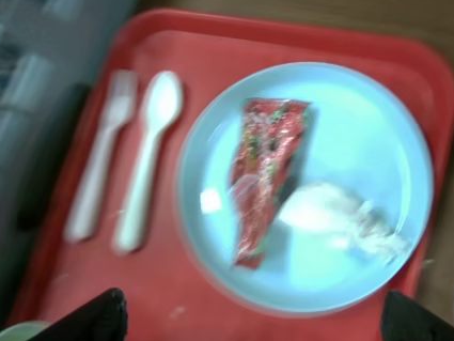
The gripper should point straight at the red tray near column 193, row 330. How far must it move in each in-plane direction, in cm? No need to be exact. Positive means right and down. (-5, 15)
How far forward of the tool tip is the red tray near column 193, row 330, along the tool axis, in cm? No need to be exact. 12
